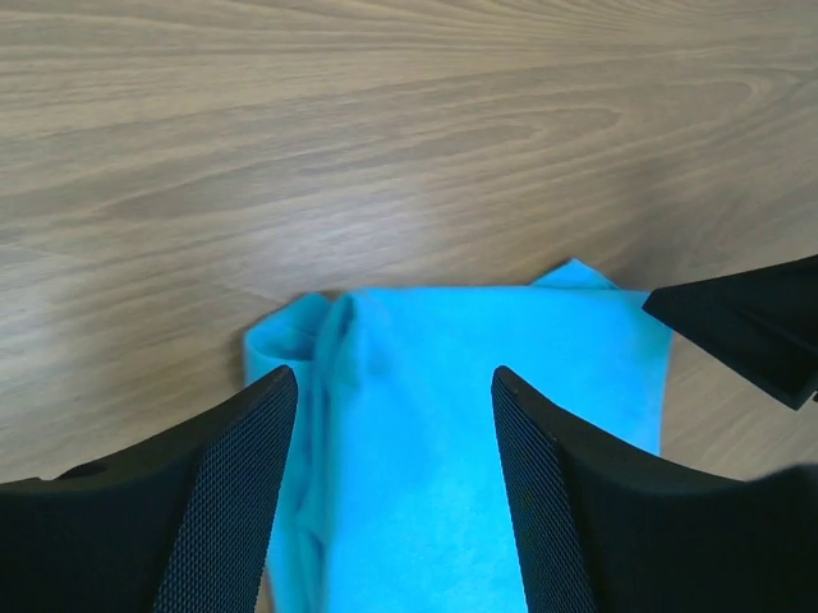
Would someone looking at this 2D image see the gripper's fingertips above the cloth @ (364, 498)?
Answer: yes
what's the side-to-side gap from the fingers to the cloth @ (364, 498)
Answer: left by 13 mm
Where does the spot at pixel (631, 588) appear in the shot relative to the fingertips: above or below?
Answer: below
